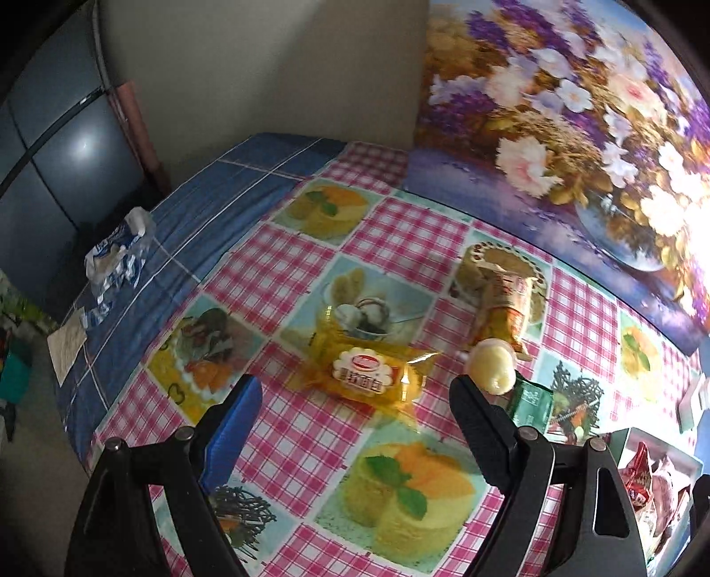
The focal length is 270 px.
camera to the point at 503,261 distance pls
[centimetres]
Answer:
Somewhere near 28.4cm.
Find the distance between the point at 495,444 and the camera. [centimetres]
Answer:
Around 6.7cm.
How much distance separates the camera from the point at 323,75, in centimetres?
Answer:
Close to 37.1cm.
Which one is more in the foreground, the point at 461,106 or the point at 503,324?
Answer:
The nearer one is the point at 503,324.
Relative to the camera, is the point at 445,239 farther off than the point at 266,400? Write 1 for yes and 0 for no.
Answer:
1
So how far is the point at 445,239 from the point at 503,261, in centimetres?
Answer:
They're about 7.6cm apart.
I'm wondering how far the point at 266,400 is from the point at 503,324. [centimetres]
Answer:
About 21.8cm.
